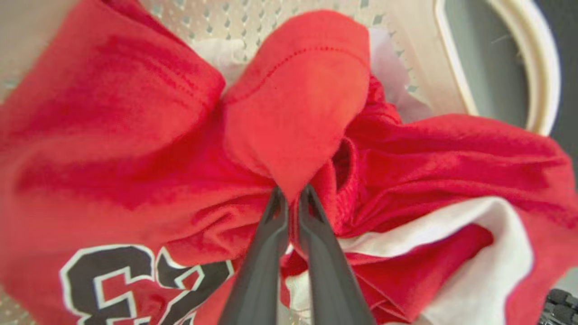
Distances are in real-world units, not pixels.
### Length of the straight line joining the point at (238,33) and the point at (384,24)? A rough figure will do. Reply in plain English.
Around 106 millimeters.

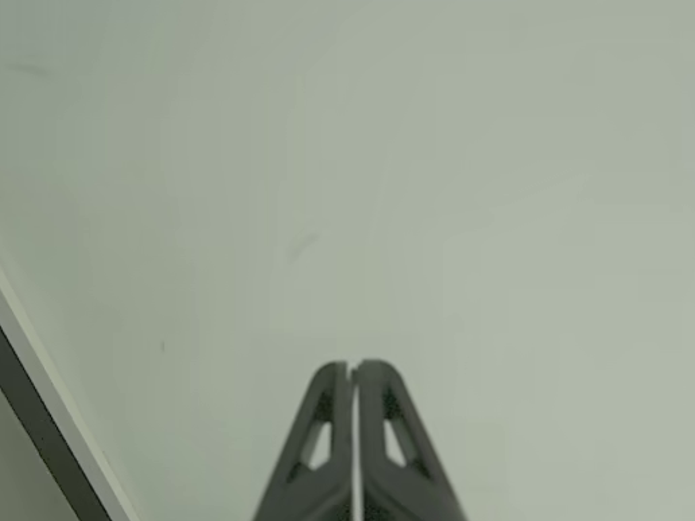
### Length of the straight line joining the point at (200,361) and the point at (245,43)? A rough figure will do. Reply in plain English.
Around 312 millimeters.

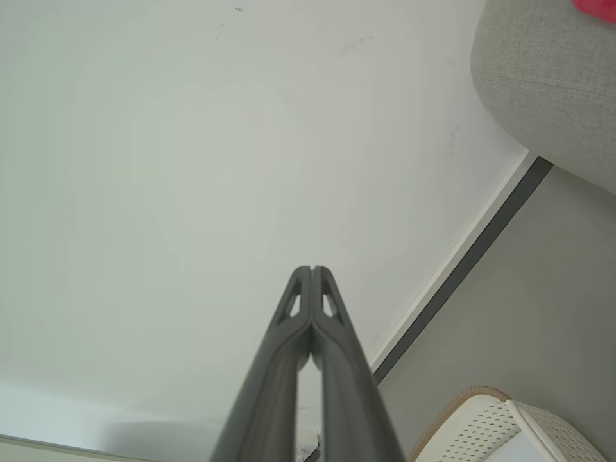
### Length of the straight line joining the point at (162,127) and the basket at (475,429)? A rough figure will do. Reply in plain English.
Around 674 millimeters.

